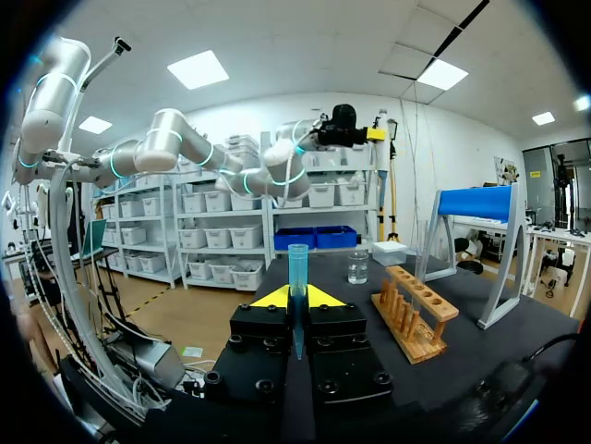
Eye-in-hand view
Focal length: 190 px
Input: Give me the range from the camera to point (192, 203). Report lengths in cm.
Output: 208 cm
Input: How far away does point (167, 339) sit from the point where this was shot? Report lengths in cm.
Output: 107 cm
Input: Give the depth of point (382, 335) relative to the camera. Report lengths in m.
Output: 0.29 m
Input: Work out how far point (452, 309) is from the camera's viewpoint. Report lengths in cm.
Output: 19 cm
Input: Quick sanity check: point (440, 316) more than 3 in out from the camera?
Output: yes
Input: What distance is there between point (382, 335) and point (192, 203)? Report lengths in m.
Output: 2.33 m
